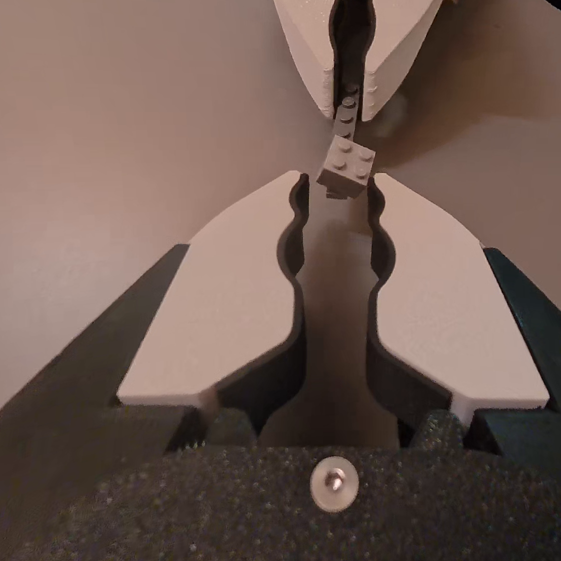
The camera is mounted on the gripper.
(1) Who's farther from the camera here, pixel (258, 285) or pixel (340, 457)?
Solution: Pixel (258, 285) is further away.
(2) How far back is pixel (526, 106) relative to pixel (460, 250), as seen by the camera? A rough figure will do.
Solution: 9 centimetres farther.
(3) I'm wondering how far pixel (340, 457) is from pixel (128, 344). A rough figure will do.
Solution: Around 4 centimetres, point to point.
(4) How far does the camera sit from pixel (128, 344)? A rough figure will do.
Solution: The camera is 8 centimetres from pixel (128, 344).
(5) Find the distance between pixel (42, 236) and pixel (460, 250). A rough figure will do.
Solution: The distance is about 15 centimetres.
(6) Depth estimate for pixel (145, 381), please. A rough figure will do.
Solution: Close to 7 centimetres.
